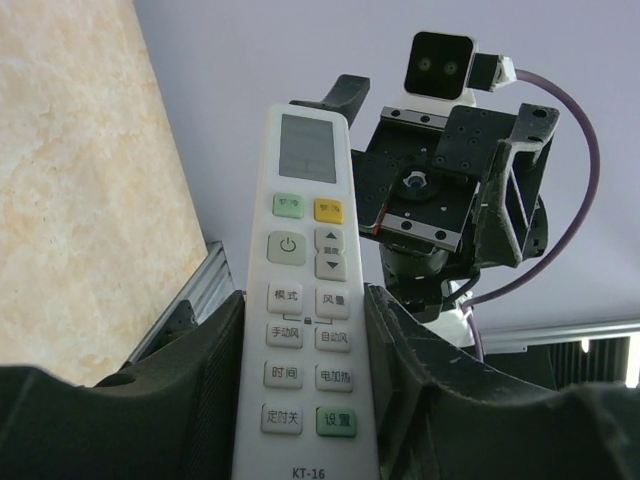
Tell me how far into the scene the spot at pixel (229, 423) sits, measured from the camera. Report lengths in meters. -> Its depth is about 0.110m.
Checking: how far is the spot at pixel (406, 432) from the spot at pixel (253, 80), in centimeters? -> Approximately 76.5cm.
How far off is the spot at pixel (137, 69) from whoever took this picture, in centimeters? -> Roughly 66.6cm from the viewpoint.
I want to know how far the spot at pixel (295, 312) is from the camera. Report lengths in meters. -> The depth is 0.119m.
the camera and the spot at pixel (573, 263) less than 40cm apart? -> no
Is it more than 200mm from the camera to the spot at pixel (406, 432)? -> no
